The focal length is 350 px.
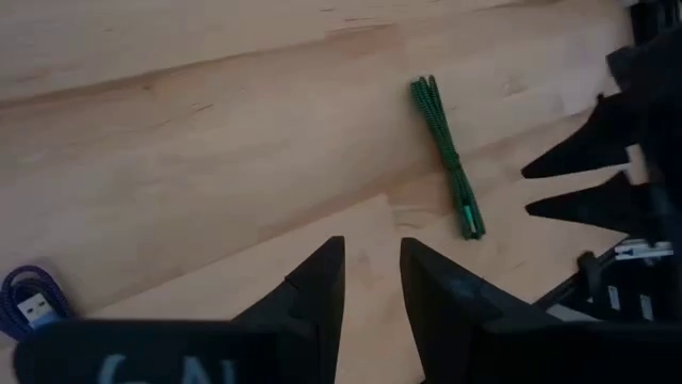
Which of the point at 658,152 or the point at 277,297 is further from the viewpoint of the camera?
the point at 658,152

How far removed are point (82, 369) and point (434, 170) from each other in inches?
12.72

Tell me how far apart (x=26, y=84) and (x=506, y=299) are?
27.2 cm

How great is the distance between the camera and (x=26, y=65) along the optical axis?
0.661 ft

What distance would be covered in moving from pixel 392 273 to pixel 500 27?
279 millimetres

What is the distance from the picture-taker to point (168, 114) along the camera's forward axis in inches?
9.25

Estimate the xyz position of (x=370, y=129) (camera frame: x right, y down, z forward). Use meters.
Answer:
(0.024, -0.057, 0.302)

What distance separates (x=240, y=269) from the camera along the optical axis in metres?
0.26

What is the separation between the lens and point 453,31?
0.33 meters

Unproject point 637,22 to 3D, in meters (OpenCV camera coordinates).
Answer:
(0.392, -0.229, 0.455)

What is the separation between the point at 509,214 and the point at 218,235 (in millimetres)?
306

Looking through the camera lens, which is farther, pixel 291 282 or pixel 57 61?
pixel 57 61

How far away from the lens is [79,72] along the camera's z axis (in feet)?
0.70

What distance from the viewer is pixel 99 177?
0.723 feet

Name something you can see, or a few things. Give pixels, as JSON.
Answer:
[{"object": "purple-blue cable", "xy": [27, 304]}]

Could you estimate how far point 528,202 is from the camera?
395 mm

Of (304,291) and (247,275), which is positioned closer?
(304,291)

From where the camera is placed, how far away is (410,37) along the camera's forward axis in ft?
1.03
